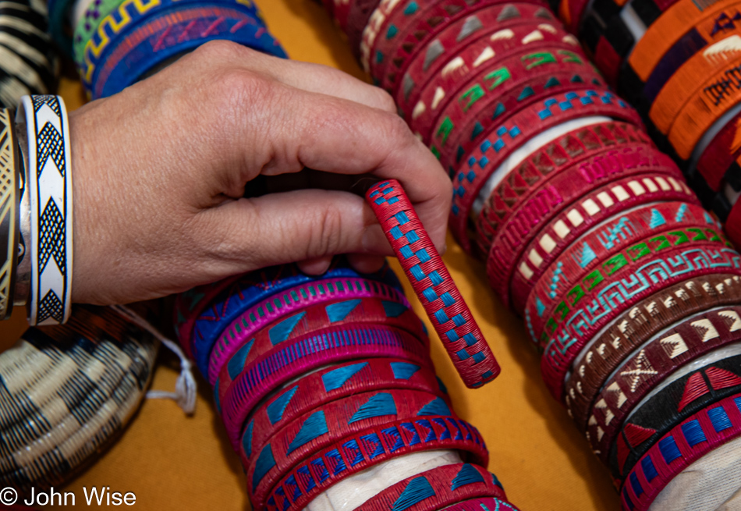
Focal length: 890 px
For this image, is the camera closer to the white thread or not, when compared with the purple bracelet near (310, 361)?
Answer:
No.
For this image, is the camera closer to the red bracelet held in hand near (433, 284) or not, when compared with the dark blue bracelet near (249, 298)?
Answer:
Yes.
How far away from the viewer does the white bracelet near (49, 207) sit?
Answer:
0.258m.
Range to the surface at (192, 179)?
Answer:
0.262m.
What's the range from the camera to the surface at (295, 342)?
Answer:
0.279m.
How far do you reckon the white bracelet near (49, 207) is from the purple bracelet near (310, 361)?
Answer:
0.090m.
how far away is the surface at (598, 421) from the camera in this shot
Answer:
0.288m.
